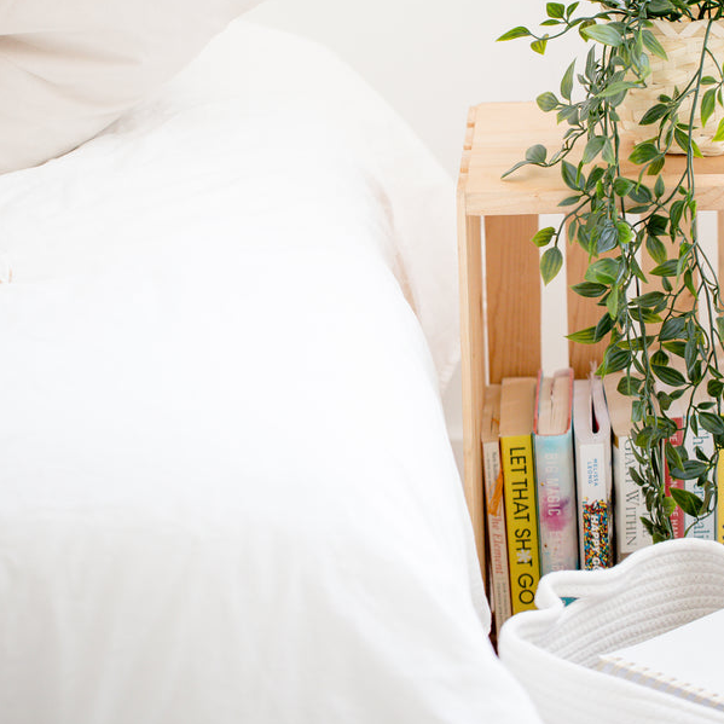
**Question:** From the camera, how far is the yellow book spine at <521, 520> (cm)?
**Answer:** 142.1 centimeters

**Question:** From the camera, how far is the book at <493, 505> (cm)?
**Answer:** 143.2 centimeters

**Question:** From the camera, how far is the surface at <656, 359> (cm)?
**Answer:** 126.3 centimeters

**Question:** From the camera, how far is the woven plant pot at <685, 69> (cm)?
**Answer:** 126.0 centimeters

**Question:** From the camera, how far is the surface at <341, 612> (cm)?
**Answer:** 85.1 centimeters

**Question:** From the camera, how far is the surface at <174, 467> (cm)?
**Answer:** 87.7 centimeters

